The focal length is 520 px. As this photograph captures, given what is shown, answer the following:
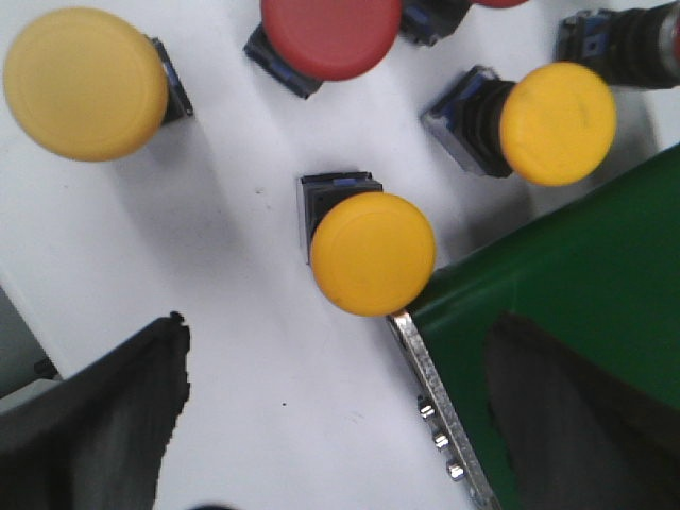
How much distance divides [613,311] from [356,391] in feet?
0.387

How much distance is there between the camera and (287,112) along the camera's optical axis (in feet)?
0.705

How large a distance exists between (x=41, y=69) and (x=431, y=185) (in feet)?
0.513

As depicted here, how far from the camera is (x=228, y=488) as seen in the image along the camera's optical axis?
243 millimetres

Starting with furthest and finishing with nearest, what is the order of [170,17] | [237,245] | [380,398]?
[380,398] > [237,245] > [170,17]

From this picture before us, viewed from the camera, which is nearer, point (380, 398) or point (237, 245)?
point (237, 245)

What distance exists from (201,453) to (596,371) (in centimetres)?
19.8

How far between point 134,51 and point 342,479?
0.213 metres

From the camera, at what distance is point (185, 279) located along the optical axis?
21.9 centimetres

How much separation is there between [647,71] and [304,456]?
21.6 cm

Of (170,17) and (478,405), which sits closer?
(478,405)

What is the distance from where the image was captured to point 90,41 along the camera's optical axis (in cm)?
12.8

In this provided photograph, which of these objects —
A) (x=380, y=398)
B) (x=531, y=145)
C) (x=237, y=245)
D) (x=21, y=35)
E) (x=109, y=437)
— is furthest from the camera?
(x=380, y=398)

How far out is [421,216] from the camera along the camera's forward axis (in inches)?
6.16

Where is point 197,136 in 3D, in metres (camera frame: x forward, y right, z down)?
(0.209, -0.058, -0.038)

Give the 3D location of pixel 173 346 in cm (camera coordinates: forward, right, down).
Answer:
(11.2, -3.6, 2.5)

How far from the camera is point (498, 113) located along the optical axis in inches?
6.94

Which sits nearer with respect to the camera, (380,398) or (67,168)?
(67,168)

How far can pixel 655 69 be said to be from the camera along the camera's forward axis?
7.27 inches

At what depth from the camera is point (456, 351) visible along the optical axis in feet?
0.564

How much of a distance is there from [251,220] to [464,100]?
0.324 feet

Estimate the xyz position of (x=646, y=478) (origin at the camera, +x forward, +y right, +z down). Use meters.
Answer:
(0.065, 0.038, 0.031)

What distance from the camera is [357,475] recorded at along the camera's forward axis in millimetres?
255
